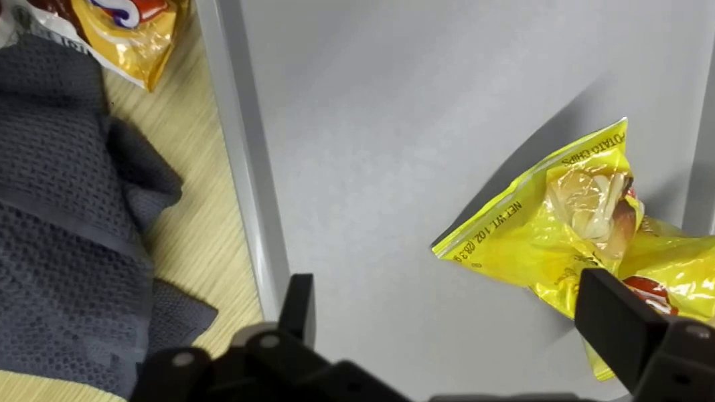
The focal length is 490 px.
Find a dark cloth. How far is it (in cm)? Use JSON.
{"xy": [51, 184], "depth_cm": 24.1}
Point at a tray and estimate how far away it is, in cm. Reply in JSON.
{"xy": [395, 102], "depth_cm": 28.6}
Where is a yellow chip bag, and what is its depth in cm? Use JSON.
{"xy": [553, 228], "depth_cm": 28.4}
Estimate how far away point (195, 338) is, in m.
0.336
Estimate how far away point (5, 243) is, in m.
0.235
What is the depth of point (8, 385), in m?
0.344
